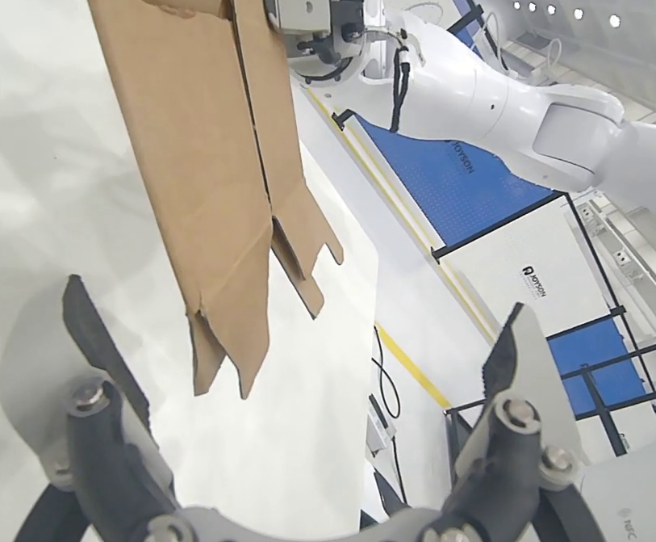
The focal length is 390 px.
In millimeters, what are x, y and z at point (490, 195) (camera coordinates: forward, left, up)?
(3186, -1320, 607)

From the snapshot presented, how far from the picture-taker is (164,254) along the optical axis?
0.296 m

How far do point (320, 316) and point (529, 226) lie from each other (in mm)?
3276

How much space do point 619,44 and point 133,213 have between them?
7323mm

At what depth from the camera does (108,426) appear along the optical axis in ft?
0.237

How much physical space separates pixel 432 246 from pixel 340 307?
3181mm

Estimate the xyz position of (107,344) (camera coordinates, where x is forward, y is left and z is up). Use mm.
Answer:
(92, 55, -18)

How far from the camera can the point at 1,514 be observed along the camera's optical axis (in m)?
0.150

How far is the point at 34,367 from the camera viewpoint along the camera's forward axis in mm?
79

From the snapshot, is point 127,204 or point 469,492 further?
point 127,204

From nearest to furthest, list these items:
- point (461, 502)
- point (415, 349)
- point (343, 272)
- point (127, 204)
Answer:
1. point (461, 502)
2. point (127, 204)
3. point (343, 272)
4. point (415, 349)

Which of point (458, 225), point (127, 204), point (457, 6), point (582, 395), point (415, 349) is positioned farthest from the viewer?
point (458, 225)

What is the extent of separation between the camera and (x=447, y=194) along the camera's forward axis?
328.1 centimetres

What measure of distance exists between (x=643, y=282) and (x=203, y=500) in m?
5.613

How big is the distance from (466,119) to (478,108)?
0.047 ft

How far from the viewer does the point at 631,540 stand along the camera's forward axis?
31.3 centimetres

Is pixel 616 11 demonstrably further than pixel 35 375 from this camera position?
Yes

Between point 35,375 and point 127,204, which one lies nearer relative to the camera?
point 35,375

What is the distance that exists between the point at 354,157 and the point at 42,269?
119.25 inches

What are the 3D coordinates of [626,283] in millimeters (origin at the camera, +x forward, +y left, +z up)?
(4498, -3488, -147)

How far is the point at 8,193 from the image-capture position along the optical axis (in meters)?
0.216

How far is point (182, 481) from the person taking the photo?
227mm

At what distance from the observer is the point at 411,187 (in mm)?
3358
